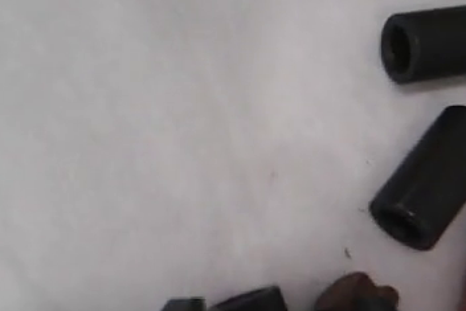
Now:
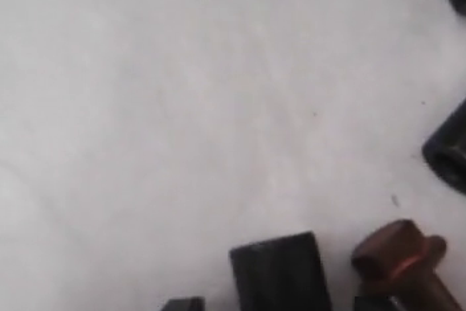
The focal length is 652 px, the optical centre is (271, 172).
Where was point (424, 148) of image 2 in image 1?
[371, 205]
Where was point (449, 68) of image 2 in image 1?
[388, 131]
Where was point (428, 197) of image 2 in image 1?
[375, 249]
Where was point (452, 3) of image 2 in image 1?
[387, 73]
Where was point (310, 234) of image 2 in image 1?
[276, 288]
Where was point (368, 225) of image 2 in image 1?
[324, 277]
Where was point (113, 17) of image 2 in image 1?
[79, 88]
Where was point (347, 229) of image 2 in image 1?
[307, 282]
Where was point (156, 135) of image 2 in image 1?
[125, 200]
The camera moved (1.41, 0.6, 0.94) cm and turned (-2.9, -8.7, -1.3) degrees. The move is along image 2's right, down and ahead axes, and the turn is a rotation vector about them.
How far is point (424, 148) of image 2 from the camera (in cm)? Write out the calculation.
In image 1: (371, 205)
Lens distortion: small
With the camera's turn undone = (371, 205) rotated by (2.9, 8.7, 1.3) degrees = (475, 176)
Parallax in x = 475 - 424 = 51 px
Pixels from centre = 475 - 271 = 204 px
Depth = (focal length * move right - pixels from centre * move ahead) / parallax = (652 * 1.41 - 204 * 0.94) / 51 = (919.32 - 191.76) / 51 = 727.56 / 51 = 14.3 cm
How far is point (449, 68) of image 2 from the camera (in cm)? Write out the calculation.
In image 1: (388, 131)
Lens distortion: small
With the camera's turn undone = (388, 131) rotated by (2.9, 8.7, 1.3) degrees = (496, 99)
Parallax in x = 496 - 449 = 47 px
Pixels from centre = 496 - 271 = 225 px
Depth = (focal length * move right - pixels from centre * move ahead) / parallax = (652 * 1.41 - 225 * 0.94) / 47 = (919.32 - 211.5) / 47 = 707.82 / 47 = 15.1 cm
